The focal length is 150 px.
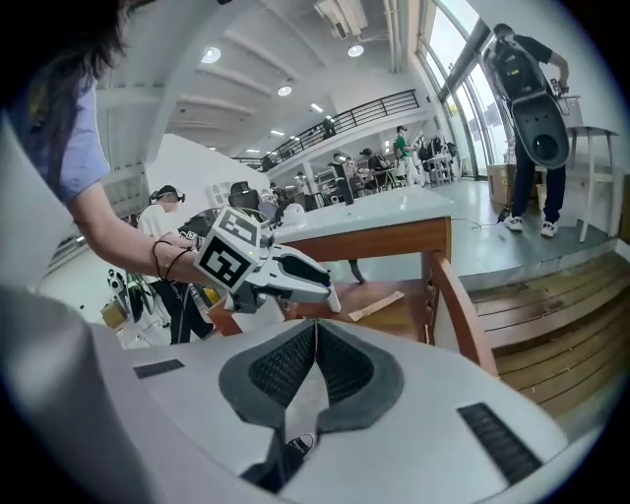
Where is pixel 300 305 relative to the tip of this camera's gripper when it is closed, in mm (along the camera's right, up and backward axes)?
(-69, -219, -550)

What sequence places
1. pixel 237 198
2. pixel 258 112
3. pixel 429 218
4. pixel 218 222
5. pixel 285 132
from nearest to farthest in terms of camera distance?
1. pixel 218 222
2. pixel 429 218
3. pixel 237 198
4. pixel 258 112
5. pixel 285 132

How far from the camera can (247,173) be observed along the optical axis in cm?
478.5

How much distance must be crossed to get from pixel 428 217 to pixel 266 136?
7.567 m

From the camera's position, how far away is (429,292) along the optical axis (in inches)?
13.11

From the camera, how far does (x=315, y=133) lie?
5.501 metres

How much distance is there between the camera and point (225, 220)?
0.543 feet

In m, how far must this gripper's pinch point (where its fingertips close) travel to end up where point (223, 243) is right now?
0.116

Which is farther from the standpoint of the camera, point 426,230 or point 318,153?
point 318,153

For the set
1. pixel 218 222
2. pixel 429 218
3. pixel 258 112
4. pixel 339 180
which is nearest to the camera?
pixel 218 222

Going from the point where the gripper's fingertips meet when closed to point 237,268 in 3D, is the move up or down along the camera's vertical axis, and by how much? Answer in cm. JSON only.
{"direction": "up", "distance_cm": 2.8}

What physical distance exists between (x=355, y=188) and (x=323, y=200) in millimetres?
1733

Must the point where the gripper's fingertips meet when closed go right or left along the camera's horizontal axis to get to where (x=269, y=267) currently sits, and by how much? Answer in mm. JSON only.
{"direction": "left", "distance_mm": 62}

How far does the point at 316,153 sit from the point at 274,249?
6.678 m

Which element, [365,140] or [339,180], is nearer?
[339,180]

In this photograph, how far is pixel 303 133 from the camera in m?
5.616

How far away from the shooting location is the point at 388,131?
4531 mm

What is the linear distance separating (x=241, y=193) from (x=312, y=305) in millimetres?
1970

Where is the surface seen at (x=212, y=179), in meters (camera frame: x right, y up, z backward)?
(-2.898, 1.849, -3.405)

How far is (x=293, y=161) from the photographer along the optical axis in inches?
240.19

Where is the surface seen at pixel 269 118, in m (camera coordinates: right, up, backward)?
(-1.990, 5.307, -4.885)

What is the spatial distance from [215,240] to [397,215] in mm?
311

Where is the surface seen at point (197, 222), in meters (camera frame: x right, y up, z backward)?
(-2.113, 0.418, -2.196)

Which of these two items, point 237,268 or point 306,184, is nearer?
point 237,268

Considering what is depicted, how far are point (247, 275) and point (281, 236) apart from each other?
302 mm

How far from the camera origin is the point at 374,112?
4300 mm

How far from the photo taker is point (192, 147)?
2868 mm
